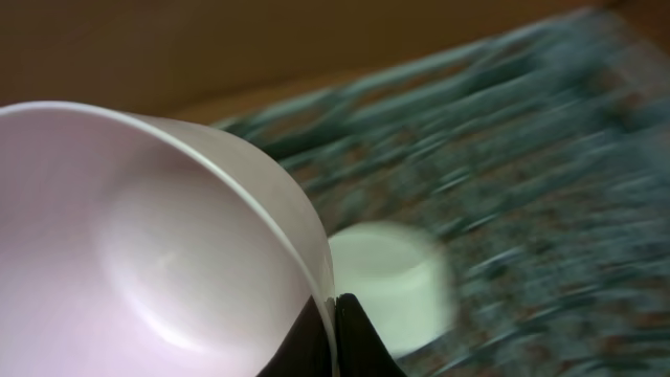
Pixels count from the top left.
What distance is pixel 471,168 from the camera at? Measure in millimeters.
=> 396 millimeters
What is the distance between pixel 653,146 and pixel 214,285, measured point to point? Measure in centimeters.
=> 48.5 centimeters
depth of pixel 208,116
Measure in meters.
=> 0.439 meters
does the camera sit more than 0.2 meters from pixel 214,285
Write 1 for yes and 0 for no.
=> 0
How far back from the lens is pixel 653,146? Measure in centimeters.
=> 38.0 centimeters
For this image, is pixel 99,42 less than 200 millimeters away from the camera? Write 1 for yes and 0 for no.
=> 0
